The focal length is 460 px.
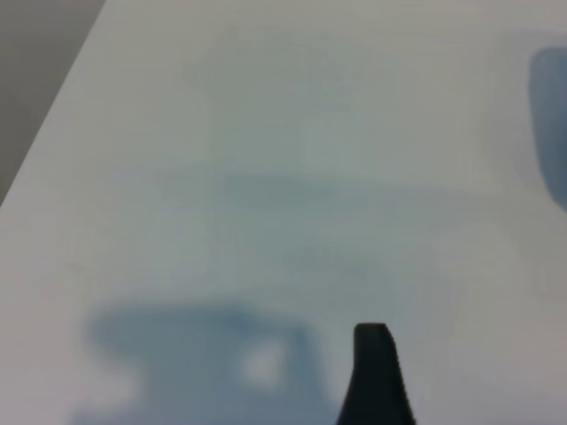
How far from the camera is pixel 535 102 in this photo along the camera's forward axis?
0.428 m

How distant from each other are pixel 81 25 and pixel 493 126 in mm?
451

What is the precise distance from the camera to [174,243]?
0.344 metres

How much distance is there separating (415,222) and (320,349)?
125 millimetres

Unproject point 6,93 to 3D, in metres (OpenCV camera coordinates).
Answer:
(-0.365, -0.139, 0.596)

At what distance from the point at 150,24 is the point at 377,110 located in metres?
0.249

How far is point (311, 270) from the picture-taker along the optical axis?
0.335 m

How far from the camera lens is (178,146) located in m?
0.393

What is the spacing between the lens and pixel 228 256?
1.115ft

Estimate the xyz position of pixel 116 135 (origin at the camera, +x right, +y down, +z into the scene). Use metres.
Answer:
(-0.149, -0.056, 0.397)

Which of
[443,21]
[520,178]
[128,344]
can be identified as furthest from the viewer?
[443,21]

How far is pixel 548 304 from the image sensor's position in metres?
0.326

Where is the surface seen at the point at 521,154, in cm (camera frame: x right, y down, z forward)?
(19.9, -4.0, 39.6)

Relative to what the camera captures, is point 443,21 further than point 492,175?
Yes

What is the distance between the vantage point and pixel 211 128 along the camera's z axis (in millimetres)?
404

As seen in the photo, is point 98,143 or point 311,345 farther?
point 98,143

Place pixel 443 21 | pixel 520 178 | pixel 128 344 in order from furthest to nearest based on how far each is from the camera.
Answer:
pixel 443 21 → pixel 520 178 → pixel 128 344

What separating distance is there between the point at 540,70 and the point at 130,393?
45.5cm

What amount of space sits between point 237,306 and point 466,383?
0.158 m

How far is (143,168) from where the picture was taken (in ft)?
1.246

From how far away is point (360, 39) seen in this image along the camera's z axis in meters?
0.469

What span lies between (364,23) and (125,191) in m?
0.298

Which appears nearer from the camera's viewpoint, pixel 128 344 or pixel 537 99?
pixel 128 344
